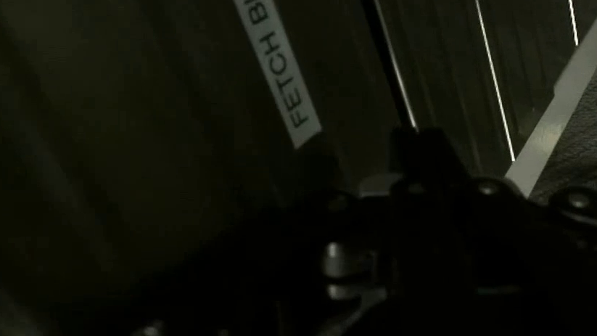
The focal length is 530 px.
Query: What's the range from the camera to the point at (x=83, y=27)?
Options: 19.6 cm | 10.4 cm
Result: 10.4 cm
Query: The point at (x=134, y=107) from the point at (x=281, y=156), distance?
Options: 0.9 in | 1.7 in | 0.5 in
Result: 1.7 in
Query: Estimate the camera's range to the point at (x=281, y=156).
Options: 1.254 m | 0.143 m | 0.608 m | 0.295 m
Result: 0.143 m
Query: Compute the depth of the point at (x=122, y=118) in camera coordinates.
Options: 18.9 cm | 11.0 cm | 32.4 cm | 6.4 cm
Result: 11.0 cm
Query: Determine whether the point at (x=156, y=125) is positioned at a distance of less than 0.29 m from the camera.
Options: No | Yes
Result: Yes
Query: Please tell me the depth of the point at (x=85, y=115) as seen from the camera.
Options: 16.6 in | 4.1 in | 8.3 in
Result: 4.1 in
